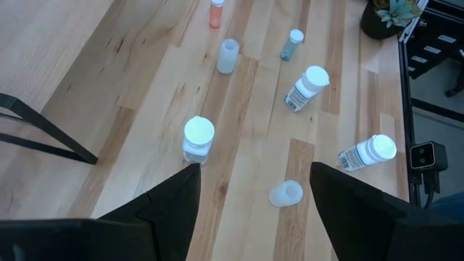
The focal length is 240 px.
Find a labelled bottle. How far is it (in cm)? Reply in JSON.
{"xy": [297, 36], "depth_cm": 42.9}
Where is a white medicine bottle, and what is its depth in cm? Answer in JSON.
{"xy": [199, 130], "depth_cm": 30.2}
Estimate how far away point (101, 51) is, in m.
0.416
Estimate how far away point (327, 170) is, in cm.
9.5
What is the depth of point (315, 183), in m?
0.101
